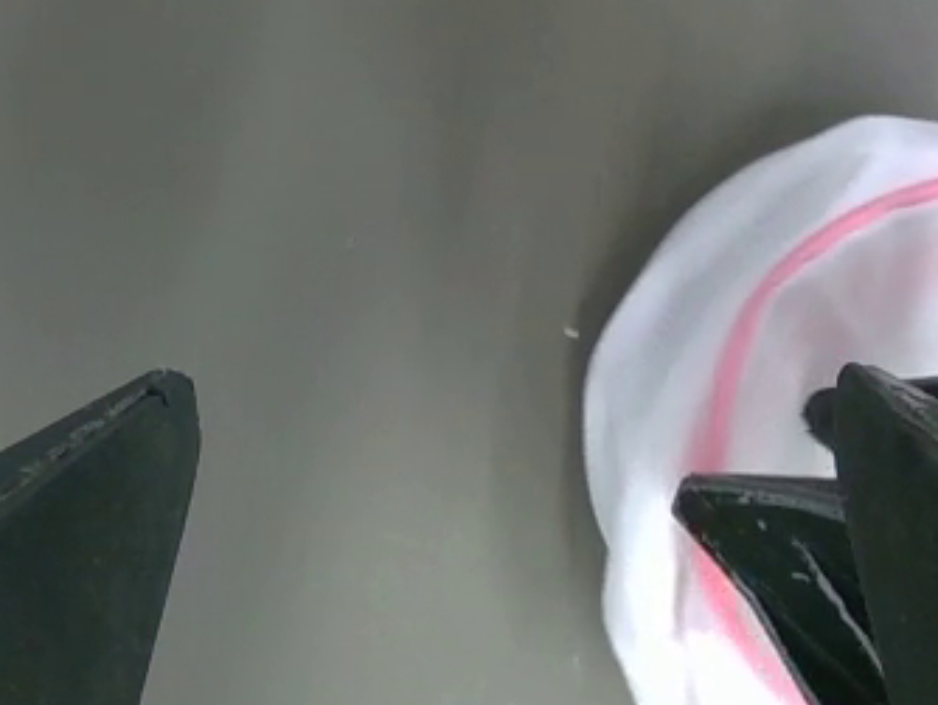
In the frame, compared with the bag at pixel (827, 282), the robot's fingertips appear lower.
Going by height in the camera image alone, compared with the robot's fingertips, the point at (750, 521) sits lower.
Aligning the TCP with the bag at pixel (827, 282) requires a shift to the right.
